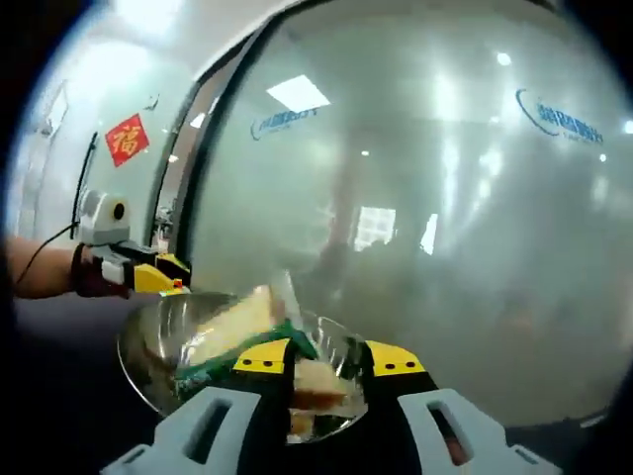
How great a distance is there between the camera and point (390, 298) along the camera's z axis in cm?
29.2

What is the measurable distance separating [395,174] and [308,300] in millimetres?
260

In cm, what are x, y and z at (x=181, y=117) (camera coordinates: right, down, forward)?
(-118.8, -103.5, 118.1)

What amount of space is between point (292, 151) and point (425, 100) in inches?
11.59

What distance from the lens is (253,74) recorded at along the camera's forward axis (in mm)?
608

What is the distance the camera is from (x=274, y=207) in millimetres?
432

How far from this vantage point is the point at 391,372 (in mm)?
73

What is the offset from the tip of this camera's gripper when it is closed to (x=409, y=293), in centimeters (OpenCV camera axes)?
(11.0, 1.7, 15.0)

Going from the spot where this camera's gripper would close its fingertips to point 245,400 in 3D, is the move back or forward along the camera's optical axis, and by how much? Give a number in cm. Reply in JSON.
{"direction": "back", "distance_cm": 7.8}

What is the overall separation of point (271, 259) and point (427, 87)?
1.525ft

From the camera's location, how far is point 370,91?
0.334 metres

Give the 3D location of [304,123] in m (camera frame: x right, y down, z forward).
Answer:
(-0.049, -0.269, 0.414)

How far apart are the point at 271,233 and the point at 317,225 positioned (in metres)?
0.117

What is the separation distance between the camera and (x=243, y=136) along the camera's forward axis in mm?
542

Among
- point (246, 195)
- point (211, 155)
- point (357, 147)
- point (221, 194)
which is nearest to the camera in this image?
point (357, 147)

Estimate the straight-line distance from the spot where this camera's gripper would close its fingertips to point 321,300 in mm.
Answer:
228

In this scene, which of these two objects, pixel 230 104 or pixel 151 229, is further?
pixel 151 229

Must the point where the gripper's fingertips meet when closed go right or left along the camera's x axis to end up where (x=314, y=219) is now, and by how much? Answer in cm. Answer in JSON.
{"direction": "left", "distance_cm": 3.2}

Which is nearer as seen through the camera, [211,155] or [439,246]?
[439,246]

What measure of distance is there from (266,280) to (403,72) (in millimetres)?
526

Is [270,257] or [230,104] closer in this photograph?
[270,257]

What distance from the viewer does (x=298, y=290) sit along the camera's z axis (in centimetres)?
37.8

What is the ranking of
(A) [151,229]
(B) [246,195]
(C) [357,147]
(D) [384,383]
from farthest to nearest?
(A) [151,229], (B) [246,195], (C) [357,147], (D) [384,383]

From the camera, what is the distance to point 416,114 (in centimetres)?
28.6

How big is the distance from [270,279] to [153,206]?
4.815ft

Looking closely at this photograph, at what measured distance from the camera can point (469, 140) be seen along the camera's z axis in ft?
0.787

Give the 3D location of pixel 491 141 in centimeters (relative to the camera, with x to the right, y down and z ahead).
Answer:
(25.7, -15.8, 22.0)
